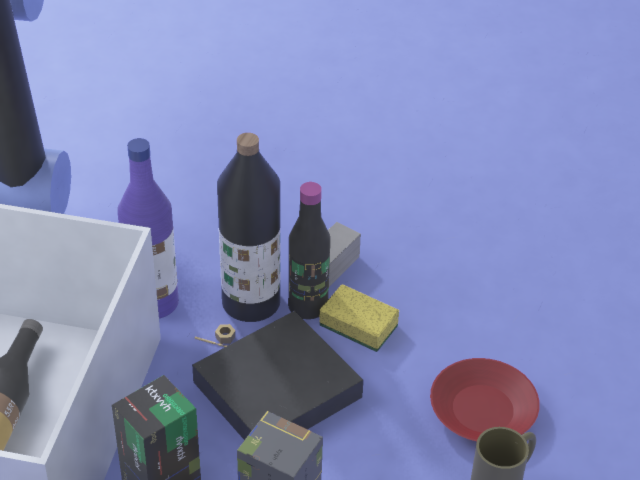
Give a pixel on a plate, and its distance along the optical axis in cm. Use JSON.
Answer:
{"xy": [484, 397], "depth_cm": 182.4}

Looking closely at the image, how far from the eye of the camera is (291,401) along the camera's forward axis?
1.76 meters

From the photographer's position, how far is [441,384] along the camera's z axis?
1820 mm

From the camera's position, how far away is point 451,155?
2214 mm

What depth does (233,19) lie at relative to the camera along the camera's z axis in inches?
98.31

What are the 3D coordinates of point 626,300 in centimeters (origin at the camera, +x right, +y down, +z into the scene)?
(46.5, 9.2, 197.3)

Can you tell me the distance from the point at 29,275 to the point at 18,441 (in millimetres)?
241

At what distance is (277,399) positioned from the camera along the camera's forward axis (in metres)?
1.77

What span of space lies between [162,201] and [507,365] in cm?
53.7

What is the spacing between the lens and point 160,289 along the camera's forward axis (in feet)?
6.19

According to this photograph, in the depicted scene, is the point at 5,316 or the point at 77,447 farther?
the point at 5,316

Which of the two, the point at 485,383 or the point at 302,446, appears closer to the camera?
the point at 302,446

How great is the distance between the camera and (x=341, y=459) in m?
1.75

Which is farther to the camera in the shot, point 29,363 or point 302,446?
point 29,363

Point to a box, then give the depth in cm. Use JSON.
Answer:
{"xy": [277, 377], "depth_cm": 179.5}

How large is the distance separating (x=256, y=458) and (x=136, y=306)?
0.34 m

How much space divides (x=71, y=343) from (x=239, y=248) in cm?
28.8

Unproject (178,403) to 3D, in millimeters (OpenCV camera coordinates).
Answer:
(-169, 195, 1552)

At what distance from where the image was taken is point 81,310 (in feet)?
6.16
